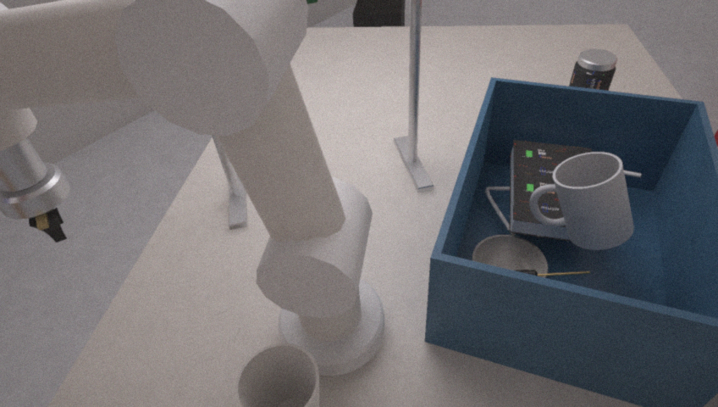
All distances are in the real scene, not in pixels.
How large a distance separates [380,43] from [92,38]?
3.315 feet

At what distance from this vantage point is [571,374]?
1.729 feet

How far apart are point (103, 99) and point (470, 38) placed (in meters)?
1.071

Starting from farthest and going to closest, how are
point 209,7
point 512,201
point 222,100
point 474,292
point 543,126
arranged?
point 543,126 → point 512,201 → point 474,292 → point 222,100 → point 209,7

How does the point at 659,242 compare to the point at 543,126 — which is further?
the point at 543,126

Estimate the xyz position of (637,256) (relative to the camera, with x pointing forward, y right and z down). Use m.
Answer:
(0.670, 0.409, 0.078)

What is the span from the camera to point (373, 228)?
74.9 cm

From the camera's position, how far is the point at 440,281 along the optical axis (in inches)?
19.64

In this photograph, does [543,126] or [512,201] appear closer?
[512,201]

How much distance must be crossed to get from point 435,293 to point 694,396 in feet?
0.931

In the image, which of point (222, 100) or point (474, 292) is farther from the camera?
point (474, 292)

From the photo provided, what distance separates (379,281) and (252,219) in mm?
256

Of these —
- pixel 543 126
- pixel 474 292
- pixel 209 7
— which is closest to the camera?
pixel 209 7

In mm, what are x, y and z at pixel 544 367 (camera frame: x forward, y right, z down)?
(538, 218, 193)

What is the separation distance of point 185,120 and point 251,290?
0.386m

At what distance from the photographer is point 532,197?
1.939 feet

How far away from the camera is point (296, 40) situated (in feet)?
1.197

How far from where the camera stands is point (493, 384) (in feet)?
1.802

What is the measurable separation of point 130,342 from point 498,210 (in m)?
0.569

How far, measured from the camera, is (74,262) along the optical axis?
1.746m

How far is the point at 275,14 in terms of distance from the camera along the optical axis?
319mm

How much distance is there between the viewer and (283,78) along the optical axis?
35.4cm

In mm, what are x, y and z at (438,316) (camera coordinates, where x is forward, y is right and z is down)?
(546, 95, 135)
